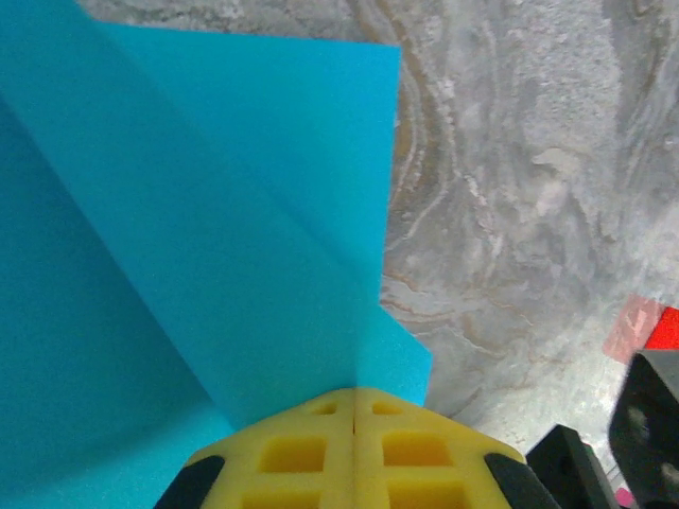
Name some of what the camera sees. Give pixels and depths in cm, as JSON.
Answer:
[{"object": "paper", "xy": [212, 244], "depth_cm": 6.8}]

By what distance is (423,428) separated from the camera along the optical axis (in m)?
0.071

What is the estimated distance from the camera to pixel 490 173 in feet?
0.440

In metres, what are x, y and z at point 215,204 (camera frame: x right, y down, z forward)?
(-0.020, -0.008, 0.066)

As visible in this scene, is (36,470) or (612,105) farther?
(612,105)

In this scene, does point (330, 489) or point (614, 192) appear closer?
point (330, 489)

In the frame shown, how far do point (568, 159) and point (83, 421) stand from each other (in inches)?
6.91

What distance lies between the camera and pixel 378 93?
0.279 ft

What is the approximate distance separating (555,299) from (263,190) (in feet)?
0.585

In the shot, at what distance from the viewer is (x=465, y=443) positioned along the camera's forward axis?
6.6 cm

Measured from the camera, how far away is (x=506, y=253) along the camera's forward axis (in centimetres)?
15.8

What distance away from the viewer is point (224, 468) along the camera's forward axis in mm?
61

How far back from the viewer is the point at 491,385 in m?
0.189

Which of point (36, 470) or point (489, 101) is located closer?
point (36, 470)

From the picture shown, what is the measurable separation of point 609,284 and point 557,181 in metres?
0.121

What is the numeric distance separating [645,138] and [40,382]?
0.258 meters

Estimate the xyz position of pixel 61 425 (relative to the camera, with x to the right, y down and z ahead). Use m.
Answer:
(-0.045, 0.027, 0.065)

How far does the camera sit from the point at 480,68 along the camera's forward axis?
0.376 feet
